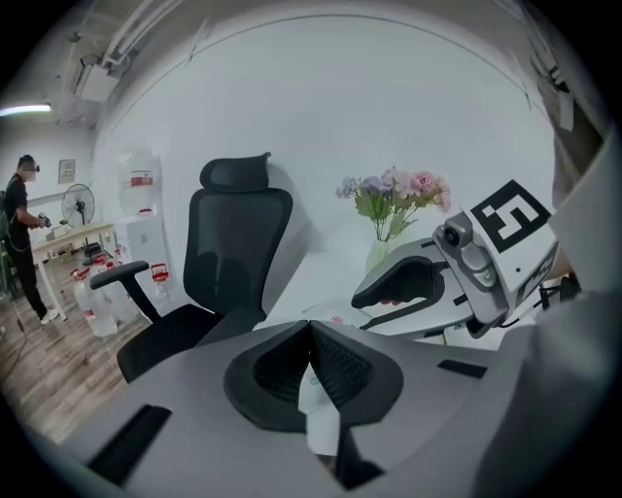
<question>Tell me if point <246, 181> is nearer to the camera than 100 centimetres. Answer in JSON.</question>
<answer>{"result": true}</answer>
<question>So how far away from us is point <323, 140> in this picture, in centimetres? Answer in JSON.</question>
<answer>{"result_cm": 51.8}</answer>
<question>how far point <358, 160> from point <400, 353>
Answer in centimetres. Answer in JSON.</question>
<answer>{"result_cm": 63.8}</answer>
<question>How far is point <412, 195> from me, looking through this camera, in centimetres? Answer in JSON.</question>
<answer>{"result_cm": 27.3}</answer>
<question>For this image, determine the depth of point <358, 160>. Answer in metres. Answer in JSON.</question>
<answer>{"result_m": 0.520}</answer>
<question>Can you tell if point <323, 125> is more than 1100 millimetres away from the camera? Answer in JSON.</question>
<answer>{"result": false}</answer>
